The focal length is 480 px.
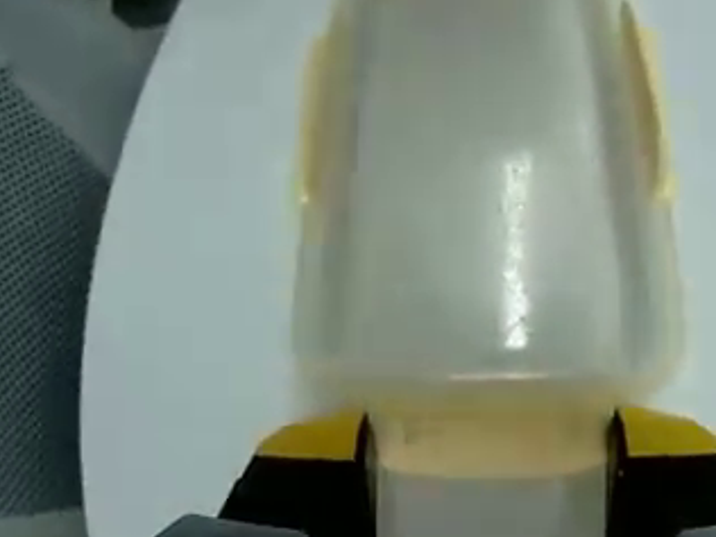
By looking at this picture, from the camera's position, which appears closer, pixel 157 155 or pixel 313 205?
pixel 313 205

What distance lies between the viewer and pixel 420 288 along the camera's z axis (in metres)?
0.141

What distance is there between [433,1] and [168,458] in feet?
0.682

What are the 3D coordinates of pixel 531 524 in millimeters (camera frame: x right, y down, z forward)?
(48, 83, 129)

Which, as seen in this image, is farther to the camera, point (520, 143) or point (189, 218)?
point (189, 218)

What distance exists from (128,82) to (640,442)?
0.259 metres

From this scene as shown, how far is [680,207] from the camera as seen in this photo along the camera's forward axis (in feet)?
0.452

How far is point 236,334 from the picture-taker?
16.8cm

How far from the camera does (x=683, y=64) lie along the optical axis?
0.488 feet

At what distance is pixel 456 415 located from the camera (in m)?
0.124

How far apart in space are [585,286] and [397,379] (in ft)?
0.201

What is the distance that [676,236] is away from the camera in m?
0.136

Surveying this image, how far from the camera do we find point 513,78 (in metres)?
0.149

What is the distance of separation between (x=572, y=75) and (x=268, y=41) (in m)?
0.133

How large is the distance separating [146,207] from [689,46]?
0.795 ft

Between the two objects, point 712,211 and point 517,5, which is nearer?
point 712,211

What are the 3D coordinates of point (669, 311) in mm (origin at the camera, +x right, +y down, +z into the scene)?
(96, 17, 128)

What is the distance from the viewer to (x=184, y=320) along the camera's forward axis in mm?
175

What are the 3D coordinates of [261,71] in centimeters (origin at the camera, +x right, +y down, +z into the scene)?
(-4.5, -8.2, 19.4)

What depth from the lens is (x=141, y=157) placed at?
199 mm

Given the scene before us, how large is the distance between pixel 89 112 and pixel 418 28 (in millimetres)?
165
